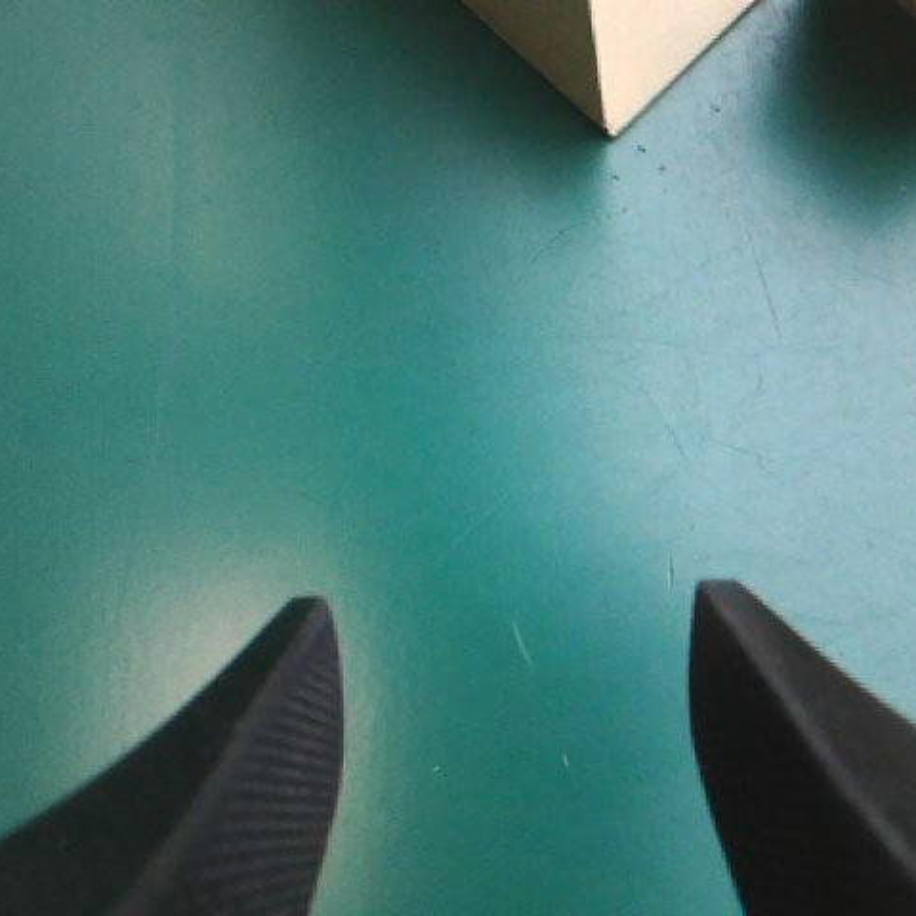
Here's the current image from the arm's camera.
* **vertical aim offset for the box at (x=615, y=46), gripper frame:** 0.074 m up
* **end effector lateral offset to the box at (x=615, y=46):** 0.036 m right
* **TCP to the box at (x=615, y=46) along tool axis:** 0.218 m
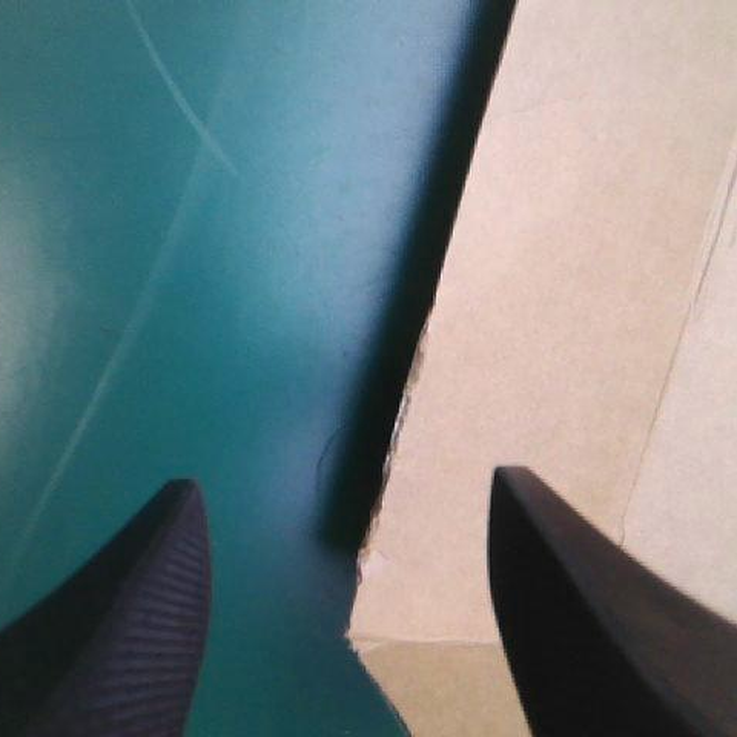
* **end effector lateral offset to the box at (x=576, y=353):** 0.078 m right
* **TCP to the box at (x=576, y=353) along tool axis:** 0.133 m
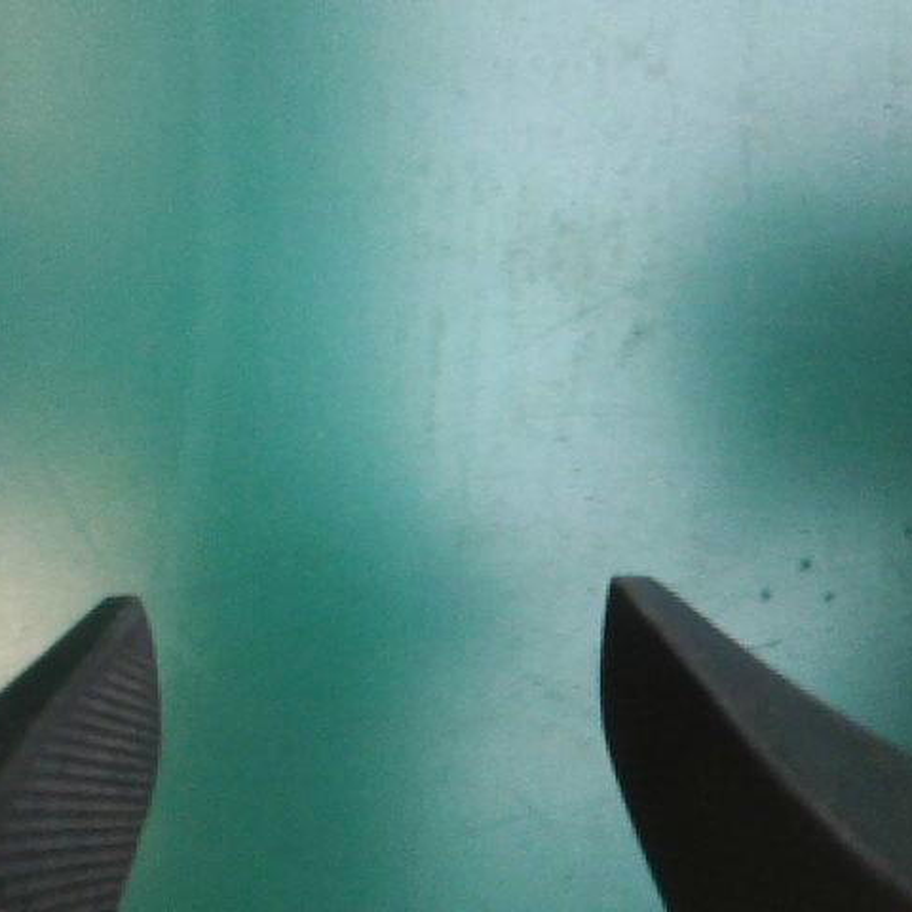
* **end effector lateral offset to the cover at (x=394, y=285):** 0.008 m right
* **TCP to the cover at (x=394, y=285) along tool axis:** 0.165 m
